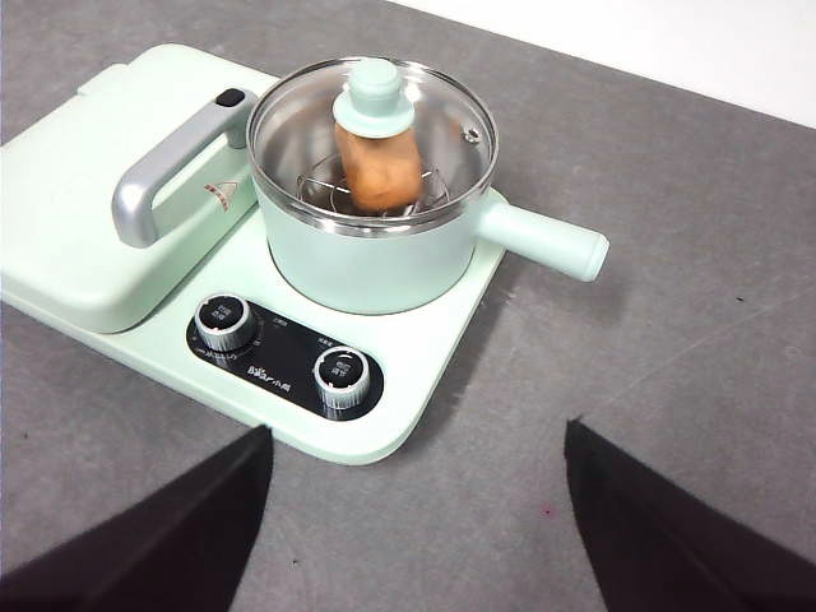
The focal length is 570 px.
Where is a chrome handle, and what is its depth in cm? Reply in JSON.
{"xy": [167, 167], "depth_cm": 35.8}
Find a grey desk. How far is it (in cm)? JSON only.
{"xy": [663, 320], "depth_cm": 46.9}
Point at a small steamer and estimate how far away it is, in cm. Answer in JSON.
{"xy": [364, 262], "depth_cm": 34.2}
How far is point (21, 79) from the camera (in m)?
0.601
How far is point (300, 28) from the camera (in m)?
0.694
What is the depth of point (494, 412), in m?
0.413
